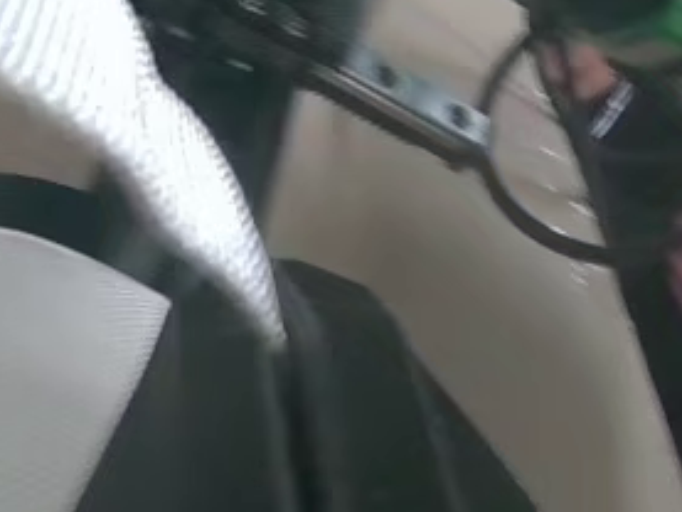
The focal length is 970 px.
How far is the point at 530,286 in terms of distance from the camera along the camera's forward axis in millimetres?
333

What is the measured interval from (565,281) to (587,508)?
101 millimetres

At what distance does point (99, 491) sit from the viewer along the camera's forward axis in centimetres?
6.2

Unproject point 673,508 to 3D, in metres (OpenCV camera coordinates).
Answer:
(0.091, 0.071, 0.289)

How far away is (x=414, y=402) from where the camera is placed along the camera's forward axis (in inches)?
2.74

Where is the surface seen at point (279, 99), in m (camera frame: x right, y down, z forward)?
(-0.013, -0.033, 0.207)

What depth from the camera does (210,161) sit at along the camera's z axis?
78 millimetres

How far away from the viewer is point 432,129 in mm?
221

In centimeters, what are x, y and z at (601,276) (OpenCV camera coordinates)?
(9.1, 0.7, 36.6)

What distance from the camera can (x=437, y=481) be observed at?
0.214 feet

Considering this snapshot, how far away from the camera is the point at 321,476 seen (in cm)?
6.3

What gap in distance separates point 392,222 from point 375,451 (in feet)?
0.815

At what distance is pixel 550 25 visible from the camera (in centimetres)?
32.1

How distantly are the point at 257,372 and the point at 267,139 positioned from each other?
0.455ft

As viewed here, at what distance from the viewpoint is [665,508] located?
28.7 cm
